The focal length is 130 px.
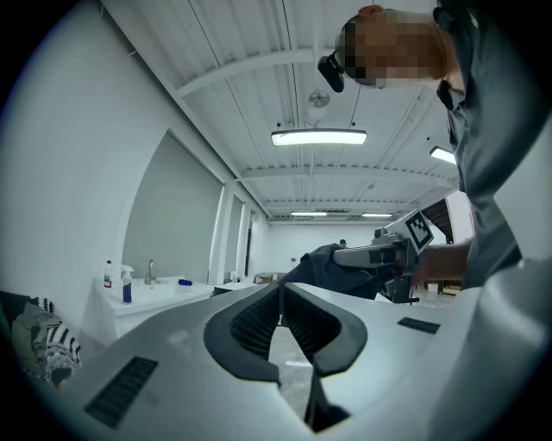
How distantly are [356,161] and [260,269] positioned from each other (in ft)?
13.060

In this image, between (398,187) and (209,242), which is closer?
(209,242)

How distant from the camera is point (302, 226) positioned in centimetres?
443.4

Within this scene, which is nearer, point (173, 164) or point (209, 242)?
point (173, 164)

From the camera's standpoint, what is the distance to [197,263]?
185.9cm

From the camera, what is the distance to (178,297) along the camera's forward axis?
2.553 feet

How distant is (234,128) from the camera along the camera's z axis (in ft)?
5.446

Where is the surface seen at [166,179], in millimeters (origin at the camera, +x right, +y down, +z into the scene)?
(-1401, -509, 1304)

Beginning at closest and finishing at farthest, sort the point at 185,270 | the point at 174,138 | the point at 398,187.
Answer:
the point at 174,138 → the point at 185,270 → the point at 398,187

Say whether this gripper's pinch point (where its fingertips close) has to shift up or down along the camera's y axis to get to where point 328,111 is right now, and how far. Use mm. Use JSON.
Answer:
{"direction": "up", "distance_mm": 1444}

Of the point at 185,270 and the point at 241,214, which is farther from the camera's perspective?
the point at 241,214

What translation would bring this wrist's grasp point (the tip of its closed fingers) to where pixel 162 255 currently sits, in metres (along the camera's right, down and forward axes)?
(-1.415, 0.381, 1.136)

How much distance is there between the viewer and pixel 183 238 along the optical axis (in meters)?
1.608

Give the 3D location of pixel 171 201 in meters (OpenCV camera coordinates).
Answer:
(-1.387, -0.233, 1.401)

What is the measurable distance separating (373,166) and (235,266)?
3.924 meters

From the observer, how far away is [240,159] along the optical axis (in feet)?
7.852

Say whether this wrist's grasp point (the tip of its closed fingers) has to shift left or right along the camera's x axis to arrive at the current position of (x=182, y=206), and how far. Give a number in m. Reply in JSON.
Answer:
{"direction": "left", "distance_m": 1.366}

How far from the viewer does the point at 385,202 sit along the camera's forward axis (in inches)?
141.12

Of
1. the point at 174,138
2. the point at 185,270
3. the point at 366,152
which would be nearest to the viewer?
the point at 174,138

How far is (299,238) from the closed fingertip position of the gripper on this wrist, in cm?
432.4

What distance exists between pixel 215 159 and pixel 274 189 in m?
1.796

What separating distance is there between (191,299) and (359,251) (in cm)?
136.8

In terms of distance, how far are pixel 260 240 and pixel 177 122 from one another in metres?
3.604

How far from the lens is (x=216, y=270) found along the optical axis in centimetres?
214.4

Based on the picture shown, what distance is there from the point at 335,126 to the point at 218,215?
255.8cm

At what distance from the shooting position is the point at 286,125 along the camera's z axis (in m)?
1.608

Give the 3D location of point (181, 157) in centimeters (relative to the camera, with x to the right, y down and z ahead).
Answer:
(-137.5, -89.6, 149.5)
